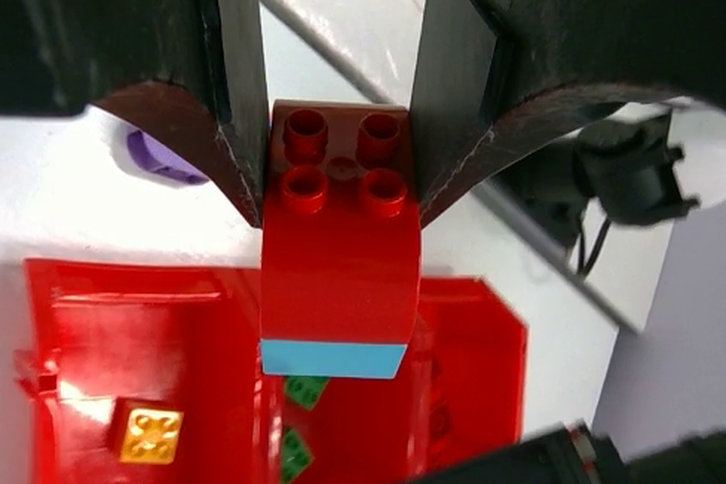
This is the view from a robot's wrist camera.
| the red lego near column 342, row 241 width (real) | 3 cm |
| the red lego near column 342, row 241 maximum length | 6 cm |
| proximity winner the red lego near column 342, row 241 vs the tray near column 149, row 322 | the red lego |
